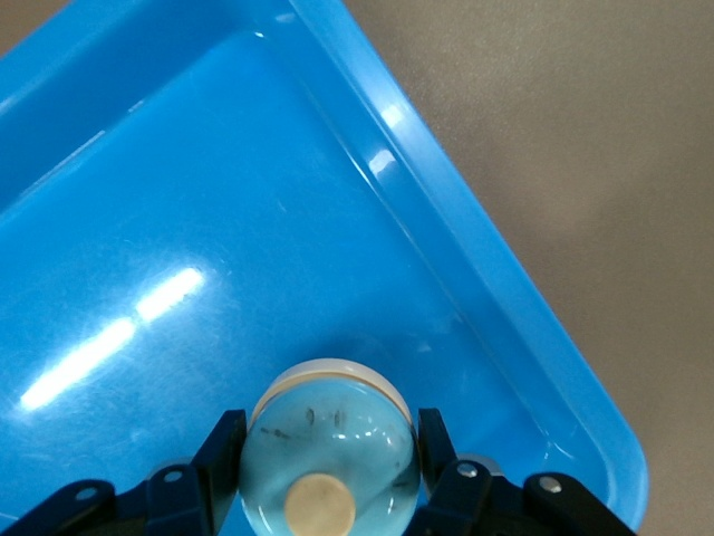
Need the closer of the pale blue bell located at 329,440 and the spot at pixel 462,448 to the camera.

The pale blue bell located at 329,440, I think.

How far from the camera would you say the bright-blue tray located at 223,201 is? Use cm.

The bright-blue tray located at 223,201 sits about 17.6 cm away.

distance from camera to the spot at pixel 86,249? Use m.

The depth is 0.180 m.

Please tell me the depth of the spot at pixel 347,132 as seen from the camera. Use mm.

169 mm, roughly.

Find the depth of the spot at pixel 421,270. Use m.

Looks like 0.176 m.

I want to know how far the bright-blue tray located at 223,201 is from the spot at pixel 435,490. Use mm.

I'd say 132 mm.

